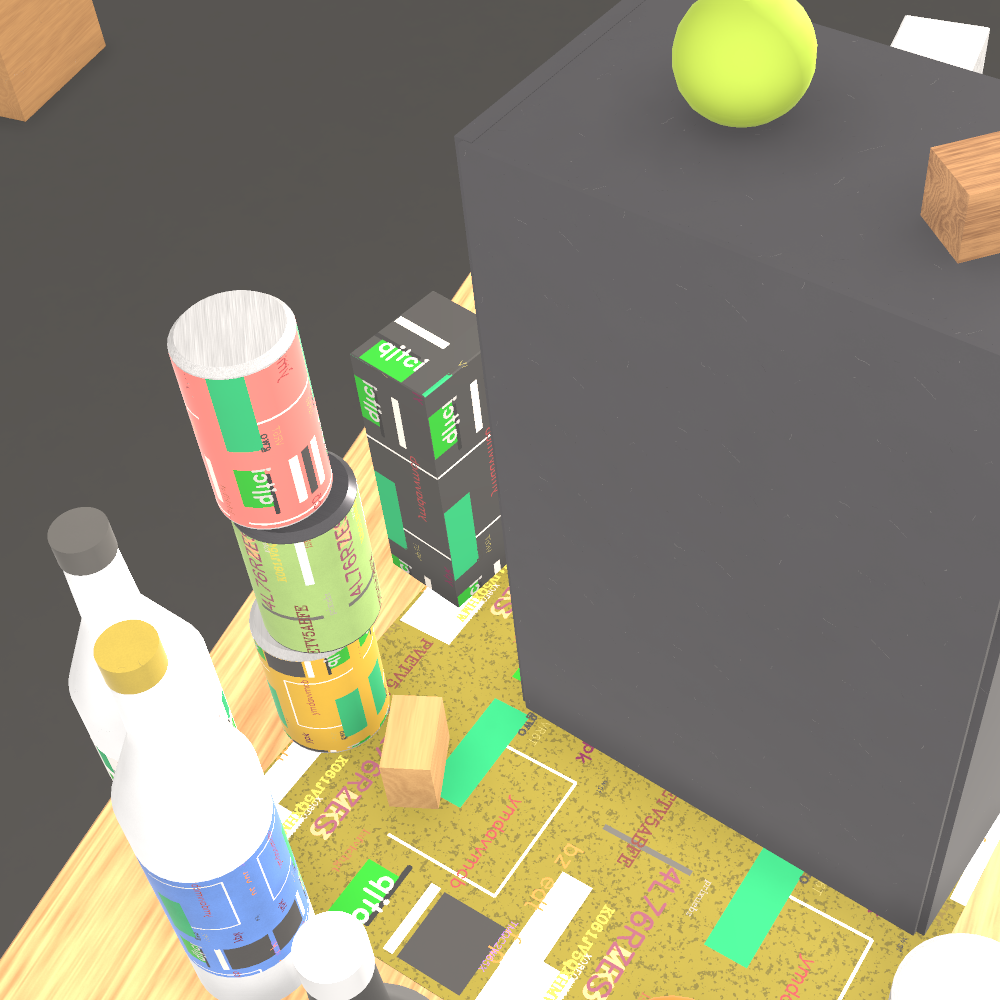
Operator: How far from the can at (252, 407) is the box at (433, 446)?
Robot: 8.0 inches
Operator: Is the box at (433, 446) at less than 29 inches from the camera? (Y/N)
Robot: N
Operator: Work out whether point (56, 447) or the bottle at (202, 825) is the more distant one.
Robot: Point (56, 447)
Operator: what depth is the can at (252, 407) at
Robot: 30.5 inches
Operator: Point (170, 720) and the bottle at (202, 825): distance?
Robot: 2.6 inches
Operator: which is nearer, point (158, 698) or point (593, 630)
Robot: Point (158, 698)
Operator: From where this photo was taken, how far away is point (315, 381)?
Robot: 101.0 inches
Operator: Give an estimate of the distance between point (593, 630) and point (56, 447).
Robot: 70.8 inches
